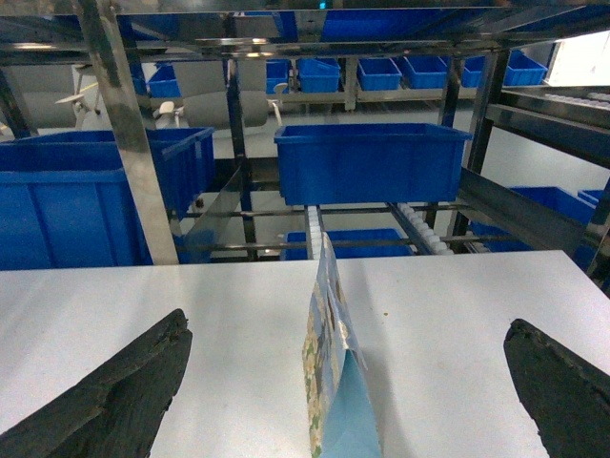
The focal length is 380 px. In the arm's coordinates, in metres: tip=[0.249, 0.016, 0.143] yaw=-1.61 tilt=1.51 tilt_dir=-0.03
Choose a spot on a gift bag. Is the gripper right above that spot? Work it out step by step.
Gift bag: pixel (339, 409)
Where the gripper would land: below the picture
Offset right in the picture ~ -0.001 m
Offset up in the picture ~ 0.082 m
Picture right, in the arm's axes = (cos(yaw), sin(yaw)) = (cos(-1.61), sin(-1.61)) = (-0.039, -0.999)
Picture up, in the arm's axes = (-sin(yaw), cos(yaw)) = (0.999, -0.039)
Move = offset right * picture right + offset up * picture up = -0.001 * (-0.039, -0.999) + 0.082 * (0.999, -0.039) = (0.082, -0.002) m
New position = tip + move = (0.249, 0.016) + (0.082, -0.002) = (0.331, 0.014) m
Length of the move = sqrt(0.082**2 + (-0.002)**2) = 0.082 m
Lined up (within 0.02 m)? 0.082 >= 0.02, so no
